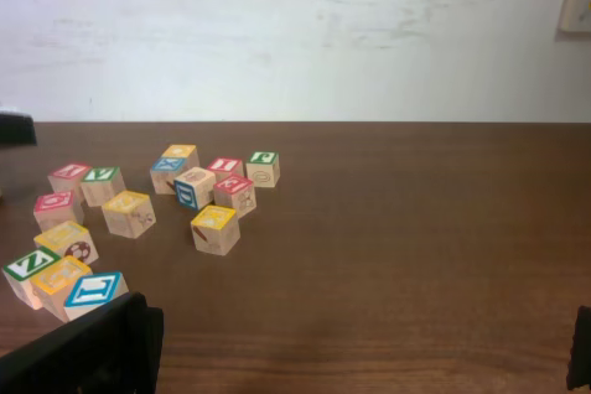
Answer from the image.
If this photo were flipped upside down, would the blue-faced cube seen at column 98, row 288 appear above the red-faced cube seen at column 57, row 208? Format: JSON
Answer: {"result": "yes"}
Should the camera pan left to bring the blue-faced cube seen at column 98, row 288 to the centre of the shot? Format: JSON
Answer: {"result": "yes"}
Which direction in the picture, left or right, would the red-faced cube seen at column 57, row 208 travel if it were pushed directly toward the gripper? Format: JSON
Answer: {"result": "right"}
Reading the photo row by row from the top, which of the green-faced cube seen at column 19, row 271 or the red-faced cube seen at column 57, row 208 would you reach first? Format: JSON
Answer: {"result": "the red-faced cube"}
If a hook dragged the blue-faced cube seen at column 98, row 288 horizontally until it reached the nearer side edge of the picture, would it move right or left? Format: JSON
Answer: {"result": "left"}
